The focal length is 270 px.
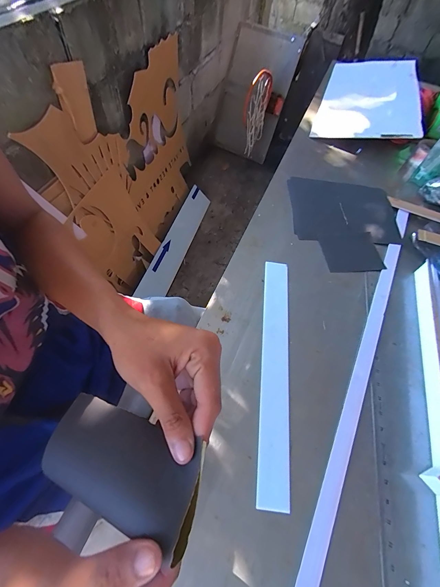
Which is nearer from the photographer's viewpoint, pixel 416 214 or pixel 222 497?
pixel 222 497

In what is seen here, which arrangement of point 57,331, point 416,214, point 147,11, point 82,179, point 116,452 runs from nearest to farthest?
point 116,452 → point 57,331 → point 416,214 → point 82,179 → point 147,11

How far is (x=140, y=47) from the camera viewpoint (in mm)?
1141

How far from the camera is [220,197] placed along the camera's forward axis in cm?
193.6

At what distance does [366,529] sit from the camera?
1.353 feet

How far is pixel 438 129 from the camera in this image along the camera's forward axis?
0.895m

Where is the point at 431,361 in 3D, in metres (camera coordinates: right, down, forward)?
(0.416, 0.133, 0.539)

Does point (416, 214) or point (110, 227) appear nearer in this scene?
point (416, 214)

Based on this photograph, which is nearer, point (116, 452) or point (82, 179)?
point (116, 452)

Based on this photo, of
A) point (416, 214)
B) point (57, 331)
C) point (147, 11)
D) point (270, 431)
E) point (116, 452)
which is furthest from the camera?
point (147, 11)

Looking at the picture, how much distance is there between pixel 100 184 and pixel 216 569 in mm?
1187

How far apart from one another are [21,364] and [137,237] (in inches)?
46.04

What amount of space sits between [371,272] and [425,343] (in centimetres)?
18.6

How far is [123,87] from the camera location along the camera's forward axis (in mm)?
1108

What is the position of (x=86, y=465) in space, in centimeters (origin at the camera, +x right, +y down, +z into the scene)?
(-9.2, 11.9, 18.9)

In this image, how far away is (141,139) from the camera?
4.249 ft

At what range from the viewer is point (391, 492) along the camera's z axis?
0.430 m

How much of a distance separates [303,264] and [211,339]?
49.5 centimetres

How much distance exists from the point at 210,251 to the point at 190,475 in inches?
57.11

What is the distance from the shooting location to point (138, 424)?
0.205 metres

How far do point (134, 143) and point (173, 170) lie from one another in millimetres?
442

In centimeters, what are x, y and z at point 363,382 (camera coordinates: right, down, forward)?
(26.6, 16.6, 50.8)

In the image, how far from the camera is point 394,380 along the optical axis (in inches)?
20.49
